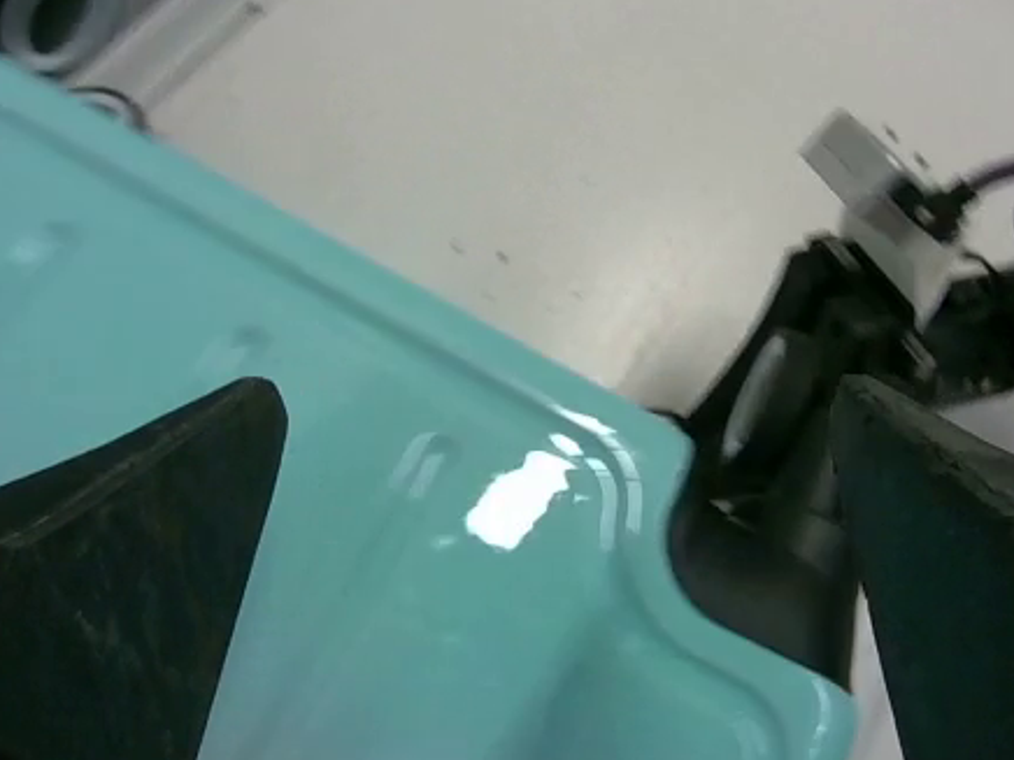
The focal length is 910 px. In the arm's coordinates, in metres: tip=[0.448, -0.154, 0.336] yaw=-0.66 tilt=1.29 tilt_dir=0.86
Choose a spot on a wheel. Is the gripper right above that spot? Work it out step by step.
Wheel: pixel (45, 3)
Going straight down, the gripper lands at: (500, 510)
Offset right in the picture ≈ -0.189 m
Offset up in the picture ≈ 0.214 m
Picture right, in the arm's axes = (cos(yaw), sin(yaw)) = (cos(-0.66), sin(-0.66)) = (0.790, -0.613)
Picture up, in the arm's axes = (-sin(yaw), cos(yaw)) = (0.613, 0.790)
Move = offset right * picture right + offset up * picture up = -0.189 * (0.790, -0.613) + 0.214 * (0.613, 0.790) = (-0.018, 0.285) m
New position = tip + move = (0.448, -0.154) + (-0.018, 0.285) = (0.430, 0.131) m
Distance to move = sqrt((-0.018)^2 + 0.285^2) = 0.286 m
Lined up (within 0.02 m)? 0.286 >= 0.02, so no
